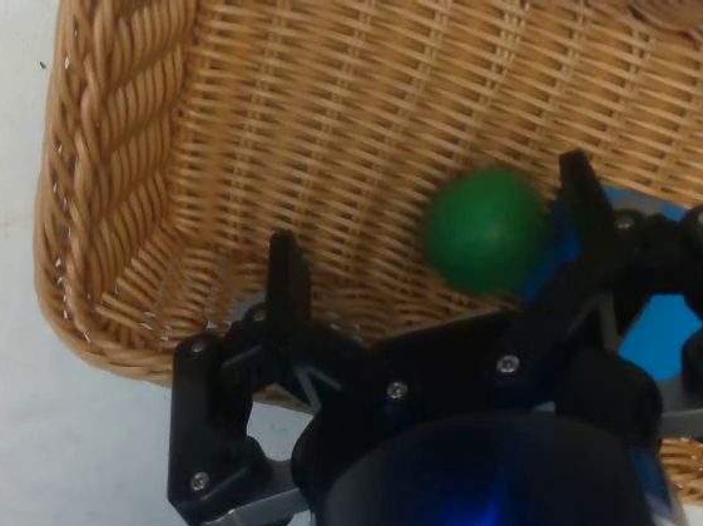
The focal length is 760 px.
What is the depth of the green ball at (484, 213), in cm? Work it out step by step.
True span ≈ 4.5 cm
Endpoints: (484, 169), (484, 293)
Apparent span = 293 - 169 = 124 px
Depth = focal length × true span / apparent span = 760 × 4.5 / 124 = 27.6 cm
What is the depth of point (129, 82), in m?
0.228
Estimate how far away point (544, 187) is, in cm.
28.7
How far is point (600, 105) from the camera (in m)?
0.273
